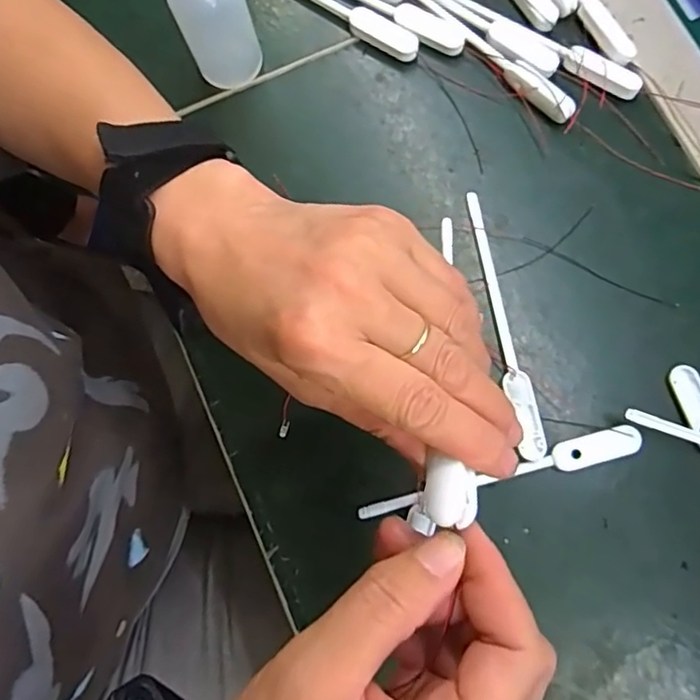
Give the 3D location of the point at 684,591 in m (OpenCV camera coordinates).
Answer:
(0.162, 0.116, 0.302)

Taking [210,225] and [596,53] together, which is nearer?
[210,225]

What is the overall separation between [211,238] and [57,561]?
0.168 meters

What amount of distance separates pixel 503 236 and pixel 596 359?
82 millimetres

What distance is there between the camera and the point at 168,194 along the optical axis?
249 mm

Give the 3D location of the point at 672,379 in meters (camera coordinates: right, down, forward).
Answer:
(0.167, 0.015, 0.313)

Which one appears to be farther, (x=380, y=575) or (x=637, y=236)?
(x=637, y=236)

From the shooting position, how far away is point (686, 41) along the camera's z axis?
34.1 cm

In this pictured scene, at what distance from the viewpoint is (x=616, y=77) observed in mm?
332

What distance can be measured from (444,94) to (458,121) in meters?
0.019

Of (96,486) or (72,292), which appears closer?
(96,486)

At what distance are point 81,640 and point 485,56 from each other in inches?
14.92

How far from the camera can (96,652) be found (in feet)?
1.125

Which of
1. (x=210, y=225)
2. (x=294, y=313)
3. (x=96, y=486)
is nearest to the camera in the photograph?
(x=294, y=313)

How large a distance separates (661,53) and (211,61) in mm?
260

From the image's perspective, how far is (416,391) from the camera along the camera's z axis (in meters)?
0.204

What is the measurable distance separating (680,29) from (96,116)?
1.079 ft

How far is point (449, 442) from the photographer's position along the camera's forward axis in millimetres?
207

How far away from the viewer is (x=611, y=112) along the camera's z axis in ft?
1.105

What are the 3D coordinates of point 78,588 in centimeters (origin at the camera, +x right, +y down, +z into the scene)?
(-13.3, 11.6, 31.5)

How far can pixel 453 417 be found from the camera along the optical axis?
0.681ft

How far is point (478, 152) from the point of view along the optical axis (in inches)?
13.48

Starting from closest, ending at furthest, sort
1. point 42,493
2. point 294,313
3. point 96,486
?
point 294,313 → point 42,493 → point 96,486
